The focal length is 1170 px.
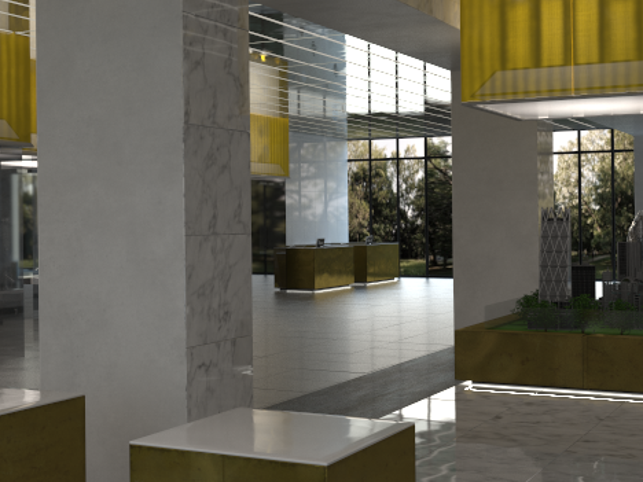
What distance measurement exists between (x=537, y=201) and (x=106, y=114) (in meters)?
13.8

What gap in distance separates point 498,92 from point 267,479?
11.5 m

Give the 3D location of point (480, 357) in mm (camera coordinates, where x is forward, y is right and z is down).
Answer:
(17906, 2238, 1703)

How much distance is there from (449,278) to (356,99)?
17444mm

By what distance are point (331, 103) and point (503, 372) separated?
18.5 meters

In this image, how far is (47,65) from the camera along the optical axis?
1092 centimetres

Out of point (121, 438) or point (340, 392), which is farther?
point (340, 392)

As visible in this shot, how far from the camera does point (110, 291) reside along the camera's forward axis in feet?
35.1

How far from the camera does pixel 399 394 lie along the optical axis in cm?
1711

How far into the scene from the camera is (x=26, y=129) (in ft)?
68.3

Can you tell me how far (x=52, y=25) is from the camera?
1089 centimetres

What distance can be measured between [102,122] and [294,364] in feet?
34.0

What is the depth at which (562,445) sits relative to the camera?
44.4 feet

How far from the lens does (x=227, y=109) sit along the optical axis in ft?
36.7

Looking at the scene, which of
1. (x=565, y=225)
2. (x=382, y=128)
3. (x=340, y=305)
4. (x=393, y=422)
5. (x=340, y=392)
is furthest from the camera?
(x=382, y=128)

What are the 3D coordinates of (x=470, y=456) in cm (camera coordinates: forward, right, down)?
(1279, 149, 225)

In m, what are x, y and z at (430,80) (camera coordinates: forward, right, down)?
(29.83, 2.61, -3.98)

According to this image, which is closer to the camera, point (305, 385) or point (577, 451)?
point (577, 451)

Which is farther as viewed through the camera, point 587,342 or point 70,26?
point 587,342

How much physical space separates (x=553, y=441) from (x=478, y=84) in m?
5.81

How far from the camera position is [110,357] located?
1071cm

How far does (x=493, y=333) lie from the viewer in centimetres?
1782

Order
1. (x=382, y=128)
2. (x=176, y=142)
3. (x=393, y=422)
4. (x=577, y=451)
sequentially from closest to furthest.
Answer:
(x=393, y=422) → (x=176, y=142) → (x=577, y=451) → (x=382, y=128)
